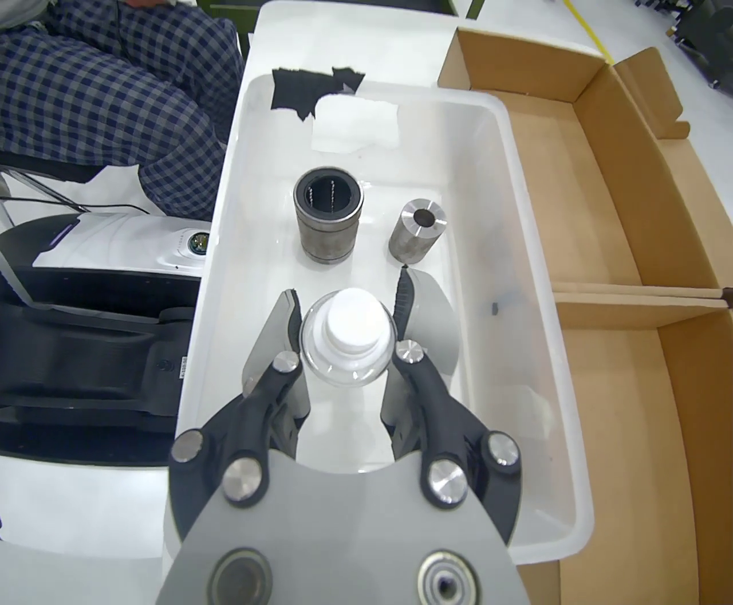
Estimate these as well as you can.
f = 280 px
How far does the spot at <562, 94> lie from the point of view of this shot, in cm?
35.1

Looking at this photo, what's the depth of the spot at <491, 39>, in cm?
29.5

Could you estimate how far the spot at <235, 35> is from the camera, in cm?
46.2

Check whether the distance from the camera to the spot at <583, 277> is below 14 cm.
no

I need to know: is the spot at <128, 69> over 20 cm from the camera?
yes

